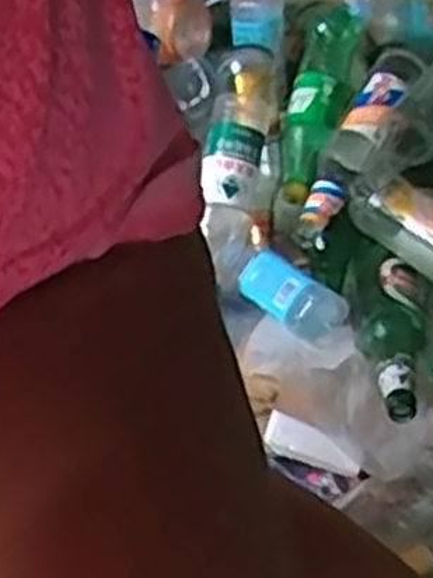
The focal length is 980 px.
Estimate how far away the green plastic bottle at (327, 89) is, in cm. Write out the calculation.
Edges: (349, 0), (291, 204)
Real span: about 24.7 cm
Apparent span = sqrt((349 - 291)^2 + (204 - 0)^2) = 212 px
Distance from the camera = focal length * real span / apparent span = 980 * 24.7 / 212 = 114.2 cm
